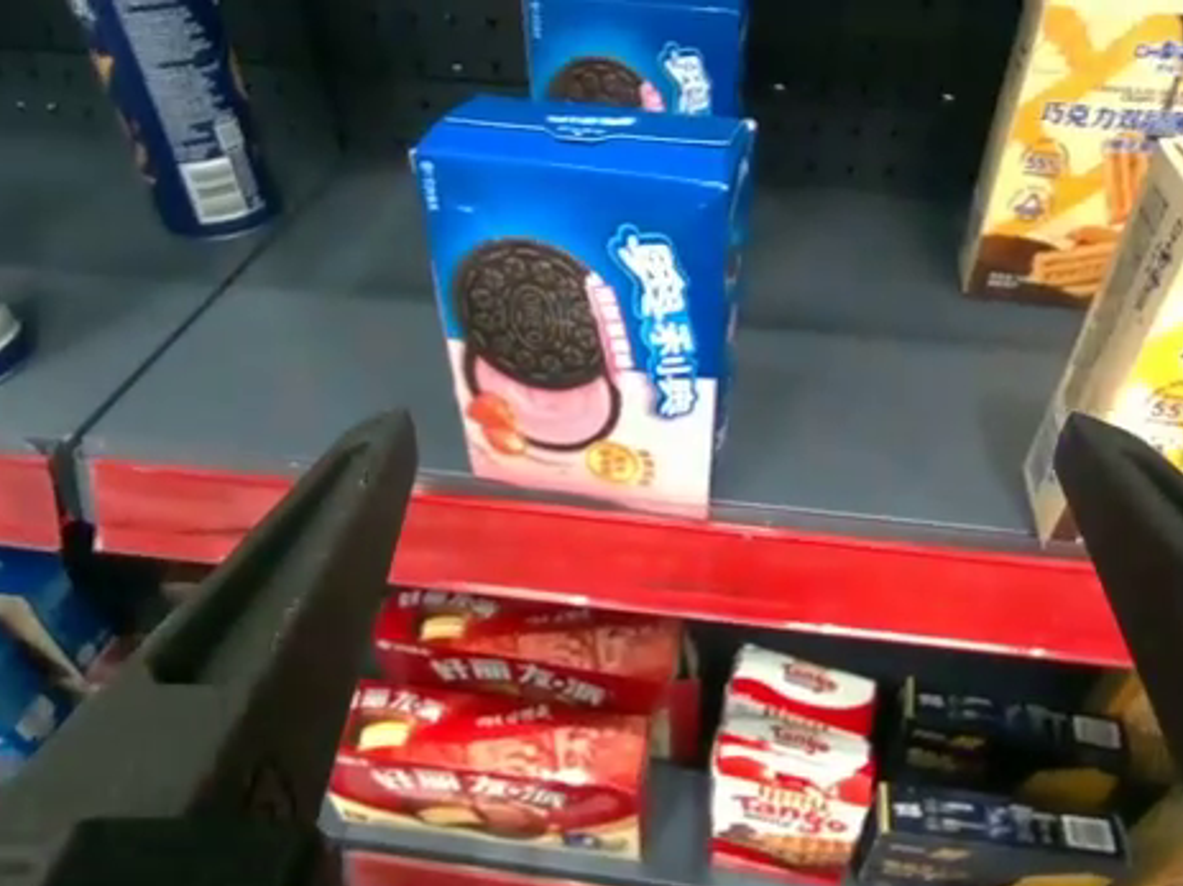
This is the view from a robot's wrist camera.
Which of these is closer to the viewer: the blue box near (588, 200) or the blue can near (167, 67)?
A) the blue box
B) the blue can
A
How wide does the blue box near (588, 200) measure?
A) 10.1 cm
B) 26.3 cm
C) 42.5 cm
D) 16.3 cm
A
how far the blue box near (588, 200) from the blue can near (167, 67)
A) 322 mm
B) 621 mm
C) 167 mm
A
